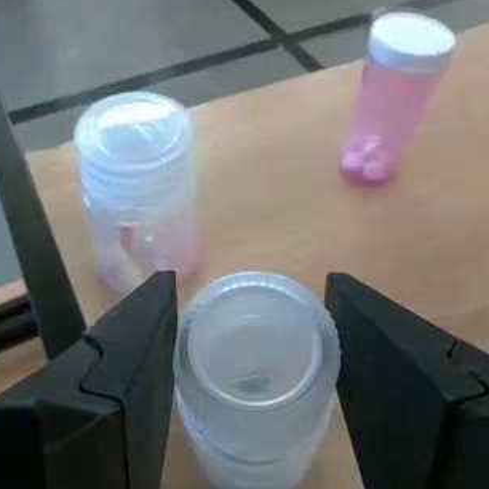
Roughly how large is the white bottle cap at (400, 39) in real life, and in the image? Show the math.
Actual size ≈ 2.6 cm
Endpoints: (371, 30), (449, 54)
Apparent size = √((449 − 371)² + (54 − 30)²) = 82 px
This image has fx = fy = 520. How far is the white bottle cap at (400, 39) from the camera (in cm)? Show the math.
Depth = focal length × actual size ÷ apparent size = 520 × 2.6 ÷ 82 = 16.5 cm
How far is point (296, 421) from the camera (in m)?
0.10
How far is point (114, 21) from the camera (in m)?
2.08
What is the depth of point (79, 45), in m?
1.97
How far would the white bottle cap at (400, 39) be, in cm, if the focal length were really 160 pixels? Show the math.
Depth = focal length × actual size ÷ apparent size = 160 × 2.6 ÷ 82 = 5.1 cm
